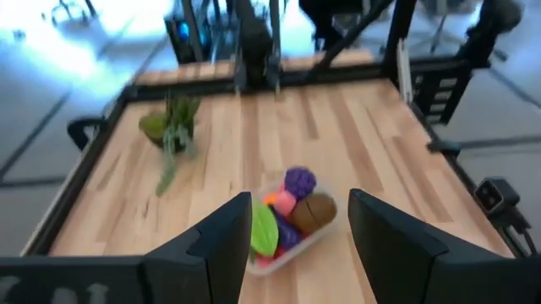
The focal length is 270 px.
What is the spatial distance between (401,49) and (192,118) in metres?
0.536

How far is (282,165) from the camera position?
55.4 centimetres

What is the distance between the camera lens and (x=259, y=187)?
0.519 metres

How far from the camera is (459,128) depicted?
5.981 feet

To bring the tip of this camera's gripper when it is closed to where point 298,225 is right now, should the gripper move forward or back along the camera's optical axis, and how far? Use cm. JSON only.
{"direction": "forward", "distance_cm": 27.2}

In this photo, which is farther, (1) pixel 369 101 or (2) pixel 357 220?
(1) pixel 369 101

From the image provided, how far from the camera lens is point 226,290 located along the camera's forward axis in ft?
0.233

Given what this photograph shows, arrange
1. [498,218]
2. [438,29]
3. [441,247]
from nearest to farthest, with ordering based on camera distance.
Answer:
[441,247], [498,218], [438,29]

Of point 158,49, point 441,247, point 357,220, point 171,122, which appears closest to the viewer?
point 441,247

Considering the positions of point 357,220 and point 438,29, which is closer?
point 357,220

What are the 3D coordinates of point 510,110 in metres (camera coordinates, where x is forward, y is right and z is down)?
(1.932, 1.690, -0.319)

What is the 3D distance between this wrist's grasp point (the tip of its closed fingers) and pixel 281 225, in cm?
28.9

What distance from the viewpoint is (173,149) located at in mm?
564

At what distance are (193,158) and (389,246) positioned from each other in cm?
55.2

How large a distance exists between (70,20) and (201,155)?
491.6cm

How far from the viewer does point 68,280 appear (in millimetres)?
36

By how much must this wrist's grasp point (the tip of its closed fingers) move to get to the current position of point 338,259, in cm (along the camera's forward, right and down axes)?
(30.2, 8.8, 13.9)

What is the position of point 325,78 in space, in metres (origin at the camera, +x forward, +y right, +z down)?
(0.752, 0.143, -0.211)

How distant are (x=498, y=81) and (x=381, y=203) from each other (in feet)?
9.344

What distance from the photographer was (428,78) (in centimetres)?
76.1

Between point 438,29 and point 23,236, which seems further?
point 438,29

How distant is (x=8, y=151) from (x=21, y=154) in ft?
0.450

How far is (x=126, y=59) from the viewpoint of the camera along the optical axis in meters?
3.008

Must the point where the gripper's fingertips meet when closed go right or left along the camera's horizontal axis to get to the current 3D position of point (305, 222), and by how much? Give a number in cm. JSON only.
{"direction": "right", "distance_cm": 3.4}

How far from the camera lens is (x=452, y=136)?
177.4cm

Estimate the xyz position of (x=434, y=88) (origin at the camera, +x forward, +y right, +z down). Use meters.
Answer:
(0.779, 0.464, -0.191)

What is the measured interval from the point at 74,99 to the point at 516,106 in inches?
144.02
